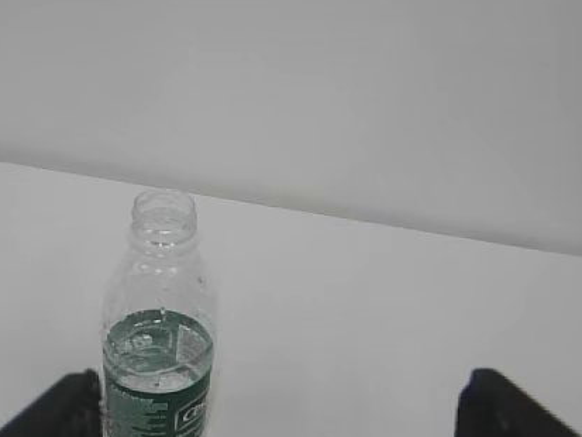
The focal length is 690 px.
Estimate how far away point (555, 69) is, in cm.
53.4
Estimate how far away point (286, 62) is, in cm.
55.1
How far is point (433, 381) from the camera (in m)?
0.484
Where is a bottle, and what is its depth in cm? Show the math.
Location: (158, 330)
Endpoints: (102, 332), (214, 332)
Size in the image = 214 - 102 = 112 px
True size ≈ 5.6 cm
Depth = focal length · true size / size in the image = 690 · 5.6 / 112 = 34.5 cm
